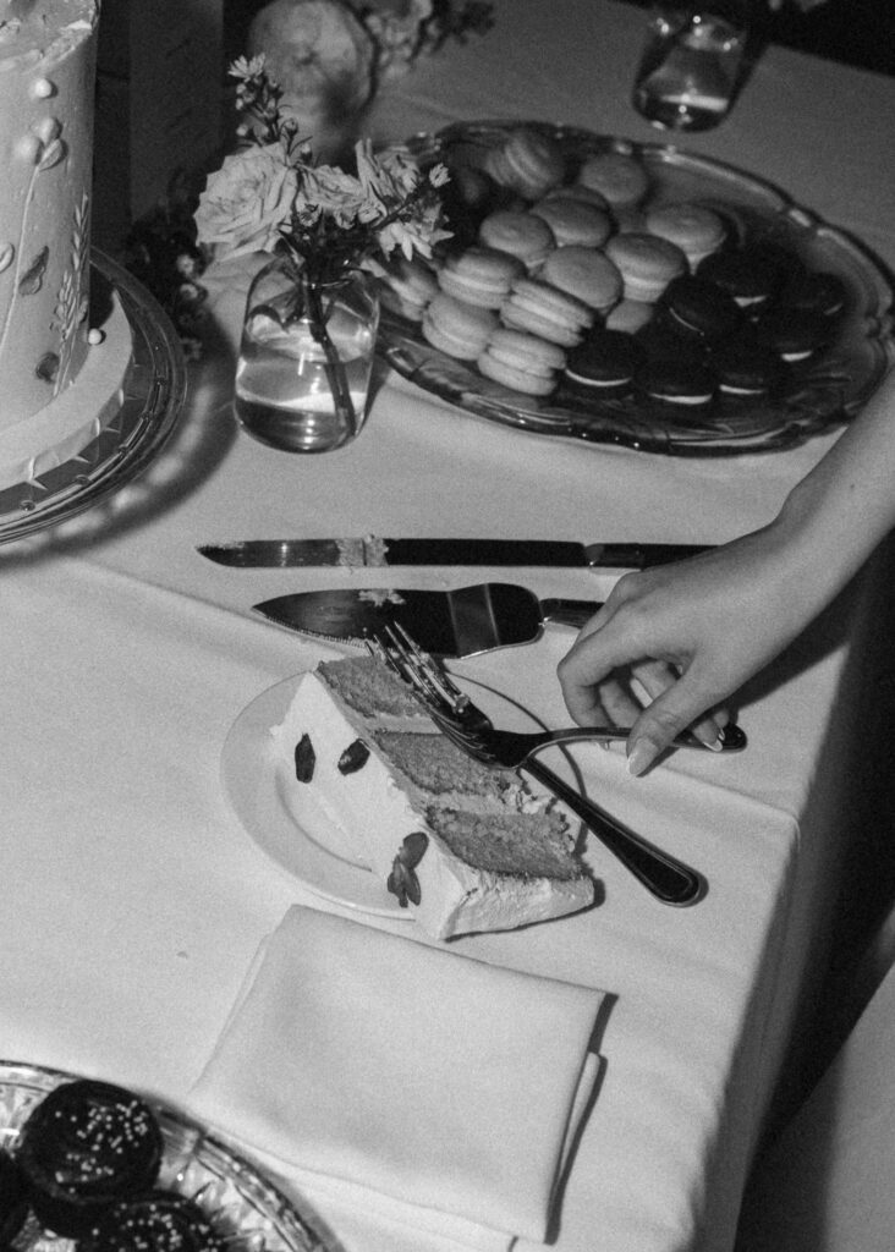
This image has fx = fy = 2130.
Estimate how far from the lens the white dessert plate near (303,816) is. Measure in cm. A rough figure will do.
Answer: Somewhere near 96 cm.
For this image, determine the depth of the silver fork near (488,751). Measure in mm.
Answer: Estimated at 984 mm.
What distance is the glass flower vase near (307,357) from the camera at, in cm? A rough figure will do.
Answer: 117 cm from the camera.
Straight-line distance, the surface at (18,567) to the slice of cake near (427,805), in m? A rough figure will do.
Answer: The distance is about 0.27 m.
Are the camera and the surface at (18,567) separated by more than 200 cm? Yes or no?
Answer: No.
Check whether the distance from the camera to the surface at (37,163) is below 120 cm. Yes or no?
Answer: Yes.
